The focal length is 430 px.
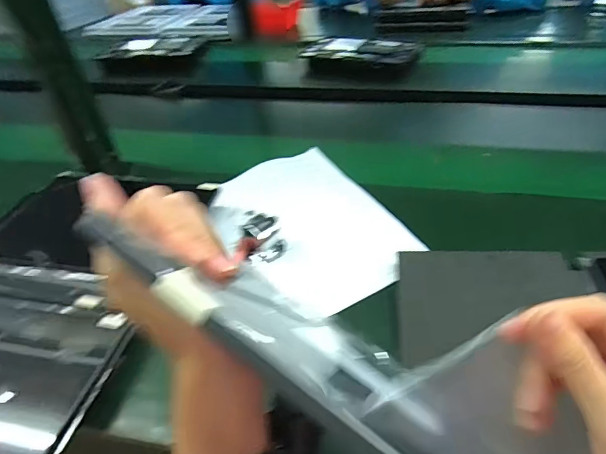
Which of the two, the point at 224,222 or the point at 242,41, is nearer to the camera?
the point at 224,222

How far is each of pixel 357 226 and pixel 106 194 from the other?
14.93 inches

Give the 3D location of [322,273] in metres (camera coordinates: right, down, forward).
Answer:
(0.025, 0.057, 0.518)

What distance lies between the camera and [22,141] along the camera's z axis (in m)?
1.828

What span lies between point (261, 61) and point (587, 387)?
4.455 ft

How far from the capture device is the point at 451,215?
65.5 centimetres

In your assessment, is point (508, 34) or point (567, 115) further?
point (508, 34)

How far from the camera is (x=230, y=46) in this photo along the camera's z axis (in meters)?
1.321

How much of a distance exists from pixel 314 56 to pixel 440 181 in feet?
1.740

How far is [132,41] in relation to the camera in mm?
1301

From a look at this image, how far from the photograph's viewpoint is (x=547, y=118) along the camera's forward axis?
1117mm

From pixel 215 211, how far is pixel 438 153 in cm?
40.1

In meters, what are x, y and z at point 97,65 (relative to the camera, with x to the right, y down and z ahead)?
(-0.564, -0.446, 1.217)

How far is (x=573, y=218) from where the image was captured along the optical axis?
0.587 metres

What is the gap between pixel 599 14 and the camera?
131.0 centimetres

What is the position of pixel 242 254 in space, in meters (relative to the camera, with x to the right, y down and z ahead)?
(-0.075, 0.035, 0.539)

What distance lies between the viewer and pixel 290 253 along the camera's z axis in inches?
21.43

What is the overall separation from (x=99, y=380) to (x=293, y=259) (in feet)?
0.790

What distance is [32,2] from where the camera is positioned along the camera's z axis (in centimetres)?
56.0

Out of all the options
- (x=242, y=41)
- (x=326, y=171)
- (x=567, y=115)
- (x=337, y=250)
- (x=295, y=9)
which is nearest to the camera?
(x=337, y=250)

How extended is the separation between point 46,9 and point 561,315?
26.66 inches

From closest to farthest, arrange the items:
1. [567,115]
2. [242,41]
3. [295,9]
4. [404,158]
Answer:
[404,158] < [567,115] < [242,41] < [295,9]
